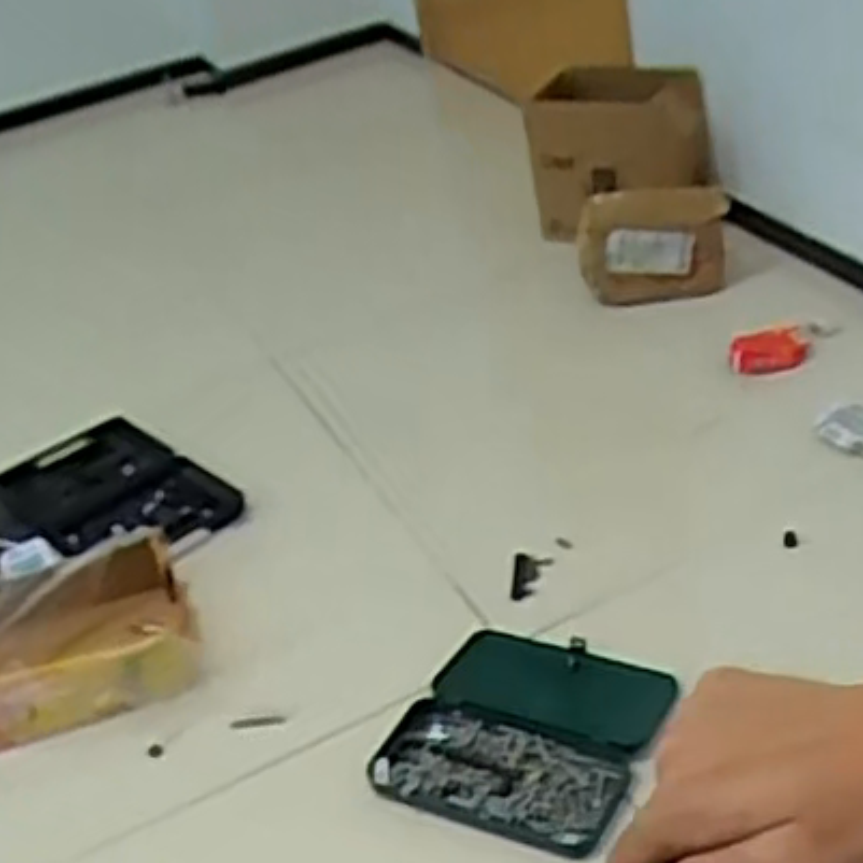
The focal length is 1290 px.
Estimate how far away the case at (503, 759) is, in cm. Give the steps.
Edge pixels: (407, 710), (628, 796)
Physical size ~ 24.2 cm
Apparent size = sqrt((628 - 407)**2 + (796 - 710)**2) = 237 px
Distance from the camera = focal length * physical size / apparent size = 1290 * 24.2 / 237 = 131.7 cm
